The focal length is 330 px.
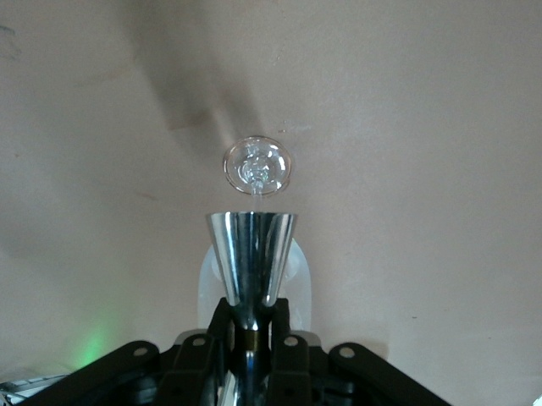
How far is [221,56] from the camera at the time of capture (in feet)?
0.87

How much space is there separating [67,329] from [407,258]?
1.795 ft

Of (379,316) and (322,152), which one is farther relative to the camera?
(379,316)

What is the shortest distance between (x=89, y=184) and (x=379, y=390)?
1.145ft

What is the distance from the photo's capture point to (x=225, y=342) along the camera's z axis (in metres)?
0.13

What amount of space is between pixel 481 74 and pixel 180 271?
15.76 inches

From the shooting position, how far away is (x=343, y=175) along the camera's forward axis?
347 mm

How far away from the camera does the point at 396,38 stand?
0.26m

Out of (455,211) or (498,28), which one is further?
(455,211)

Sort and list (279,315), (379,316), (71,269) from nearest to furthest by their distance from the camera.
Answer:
(279,315)
(71,269)
(379,316)

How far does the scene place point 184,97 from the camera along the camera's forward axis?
28.8cm

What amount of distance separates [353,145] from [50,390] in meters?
0.29

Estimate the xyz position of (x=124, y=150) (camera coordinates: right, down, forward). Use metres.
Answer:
(-0.147, -0.055, 0.322)

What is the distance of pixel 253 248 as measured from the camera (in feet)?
0.41

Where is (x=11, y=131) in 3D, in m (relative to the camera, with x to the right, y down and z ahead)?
(-0.246, -0.070, 0.305)

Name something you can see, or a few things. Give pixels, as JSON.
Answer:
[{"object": "glass", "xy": [258, 167]}]

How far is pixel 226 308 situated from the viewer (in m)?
0.15

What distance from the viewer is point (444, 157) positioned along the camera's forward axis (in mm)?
335
